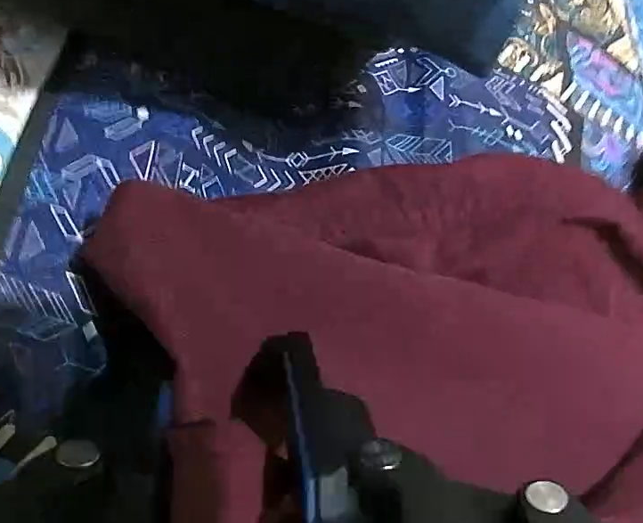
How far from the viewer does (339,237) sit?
139mm

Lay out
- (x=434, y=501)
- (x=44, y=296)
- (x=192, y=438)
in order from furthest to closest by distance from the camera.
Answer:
(x=44, y=296), (x=192, y=438), (x=434, y=501)

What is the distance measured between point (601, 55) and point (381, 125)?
0.531 ft

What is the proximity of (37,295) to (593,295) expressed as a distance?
17.1 centimetres

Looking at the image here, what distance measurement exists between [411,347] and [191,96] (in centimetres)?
9.9

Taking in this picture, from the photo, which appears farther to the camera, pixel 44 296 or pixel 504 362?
pixel 504 362

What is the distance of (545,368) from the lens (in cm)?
14.8

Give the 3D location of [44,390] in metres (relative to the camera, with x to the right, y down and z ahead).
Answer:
(-0.060, 0.030, 0.108)

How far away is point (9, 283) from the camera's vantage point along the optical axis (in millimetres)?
111

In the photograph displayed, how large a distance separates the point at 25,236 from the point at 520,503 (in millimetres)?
119

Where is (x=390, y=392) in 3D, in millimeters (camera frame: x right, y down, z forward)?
(16, 30, 124)

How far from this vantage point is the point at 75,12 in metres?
0.132

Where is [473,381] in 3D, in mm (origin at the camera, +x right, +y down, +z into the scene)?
(40, 31, 136)

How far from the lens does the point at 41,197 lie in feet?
0.410

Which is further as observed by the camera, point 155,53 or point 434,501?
point 155,53

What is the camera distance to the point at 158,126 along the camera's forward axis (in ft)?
0.498

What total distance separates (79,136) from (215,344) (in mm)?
77

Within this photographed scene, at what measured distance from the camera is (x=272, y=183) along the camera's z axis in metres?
0.166

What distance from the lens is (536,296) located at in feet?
0.530

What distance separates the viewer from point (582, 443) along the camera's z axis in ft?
0.493

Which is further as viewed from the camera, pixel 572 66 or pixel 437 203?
pixel 572 66

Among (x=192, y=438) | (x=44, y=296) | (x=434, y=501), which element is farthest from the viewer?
(x=44, y=296)

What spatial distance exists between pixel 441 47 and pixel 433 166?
36mm
